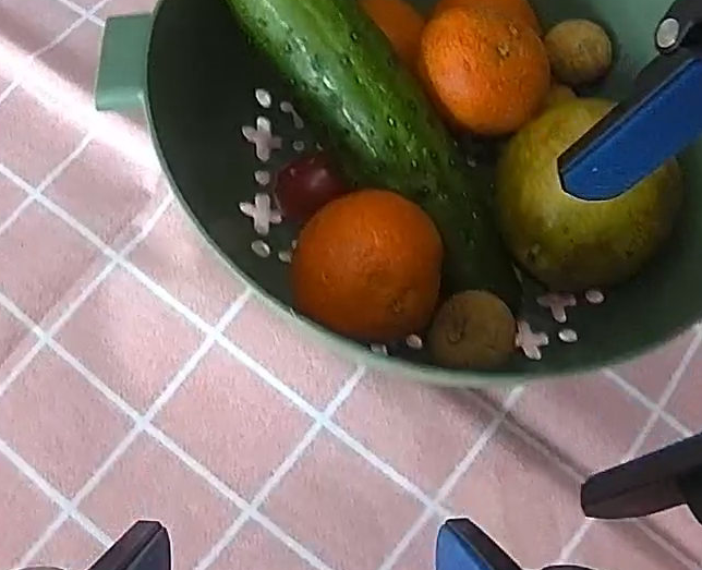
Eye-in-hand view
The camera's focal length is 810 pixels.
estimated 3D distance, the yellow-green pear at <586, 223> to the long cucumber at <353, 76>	0.084 meters
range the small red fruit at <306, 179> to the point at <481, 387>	0.093 meters
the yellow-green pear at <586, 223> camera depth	0.244 meters
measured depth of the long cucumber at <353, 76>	0.243 meters
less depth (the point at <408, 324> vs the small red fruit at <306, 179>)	The point at <408, 324>
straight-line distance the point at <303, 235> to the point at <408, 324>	0.039 meters
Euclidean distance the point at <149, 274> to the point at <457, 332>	0.113 meters
